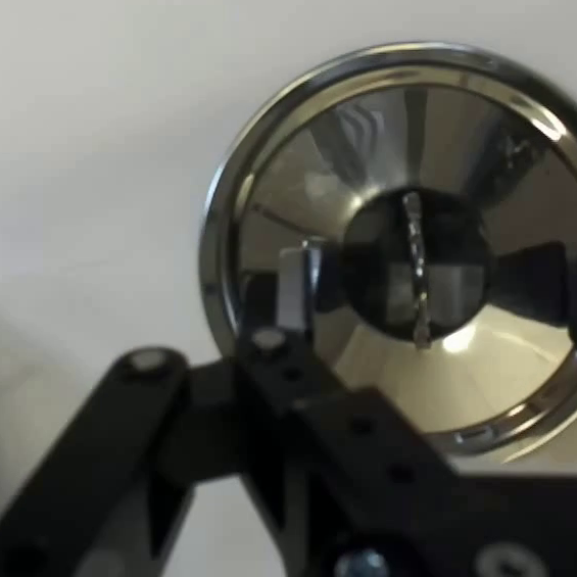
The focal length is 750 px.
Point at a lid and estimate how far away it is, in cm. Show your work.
Pixel: (420, 164)
Endpoints: (233, 147), (562, 293)
Apparent size = √((562 - 233)² + (293 - 147)²) = 360 px
Physical size ≈ 8.3 cm
Distance from the camera = focal length · physical size / apparent size = 750 · 8.3 / 360 = 17.3 cm
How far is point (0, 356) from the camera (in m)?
0.19
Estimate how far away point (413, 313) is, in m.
0.17
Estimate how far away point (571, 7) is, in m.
0.17
